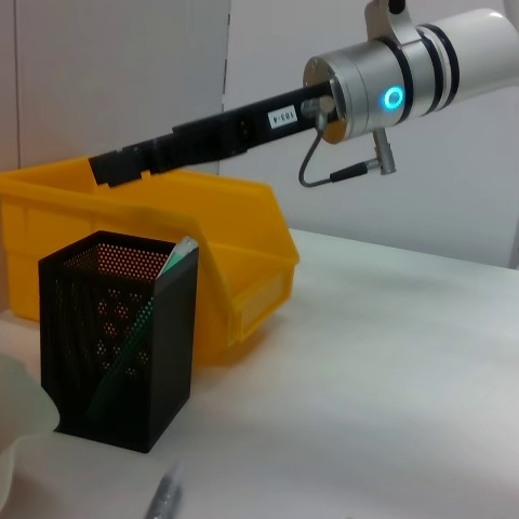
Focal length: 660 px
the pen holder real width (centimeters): 9.5
